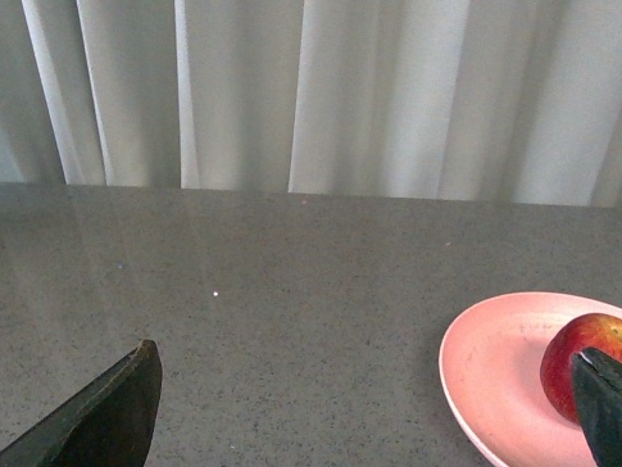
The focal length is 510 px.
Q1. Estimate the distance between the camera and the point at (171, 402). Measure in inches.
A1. 15.7 inches.

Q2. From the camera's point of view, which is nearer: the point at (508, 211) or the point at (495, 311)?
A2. The point at (495, 311).

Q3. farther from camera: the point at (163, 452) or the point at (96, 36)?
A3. The point at (96, 36).

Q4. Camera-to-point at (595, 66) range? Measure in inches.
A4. 24.3 inches.

